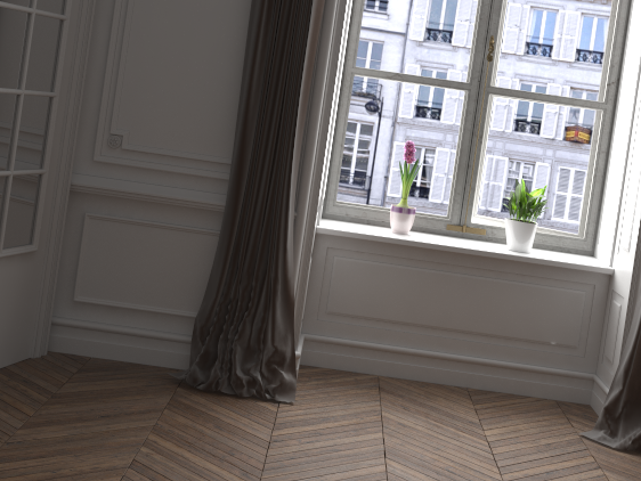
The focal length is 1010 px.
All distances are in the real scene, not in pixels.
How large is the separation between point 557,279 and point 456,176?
2.45 feet

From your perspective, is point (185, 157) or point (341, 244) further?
point (341, 244)

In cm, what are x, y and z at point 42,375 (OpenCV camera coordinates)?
(-116, 56, 439)

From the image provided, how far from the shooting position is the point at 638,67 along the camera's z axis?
4.86 m

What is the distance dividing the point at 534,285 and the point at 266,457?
184cm

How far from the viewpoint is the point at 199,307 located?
473 cm

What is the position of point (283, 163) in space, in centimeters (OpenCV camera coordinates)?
(-17, -34, 451)

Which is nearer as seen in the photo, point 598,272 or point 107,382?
point 107,382

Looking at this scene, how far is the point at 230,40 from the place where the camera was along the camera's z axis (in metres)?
4.56

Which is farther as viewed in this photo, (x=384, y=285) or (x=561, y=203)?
(x=561, y=203)

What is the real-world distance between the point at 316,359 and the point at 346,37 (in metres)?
1.60

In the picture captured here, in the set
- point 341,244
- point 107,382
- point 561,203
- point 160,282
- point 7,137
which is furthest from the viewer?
point 561,203

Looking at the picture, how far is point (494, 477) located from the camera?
12.8 feet

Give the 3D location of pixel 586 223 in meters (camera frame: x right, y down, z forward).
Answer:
(1.40, -0.09, 5.28)

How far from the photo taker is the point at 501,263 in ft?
16.4

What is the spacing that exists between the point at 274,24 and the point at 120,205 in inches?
43.1

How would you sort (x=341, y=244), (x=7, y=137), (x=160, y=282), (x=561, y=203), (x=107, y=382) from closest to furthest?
(x=7, y=137), (x=107, y=382), (x=160, y=282), (x=341, y=244), (x=561, y=203)

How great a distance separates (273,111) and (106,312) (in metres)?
1.21

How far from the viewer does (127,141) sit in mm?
4637

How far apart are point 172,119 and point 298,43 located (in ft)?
2.23

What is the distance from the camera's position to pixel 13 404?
4003mm

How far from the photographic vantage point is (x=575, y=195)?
8040 mm

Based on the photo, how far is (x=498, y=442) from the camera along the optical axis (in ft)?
14.2
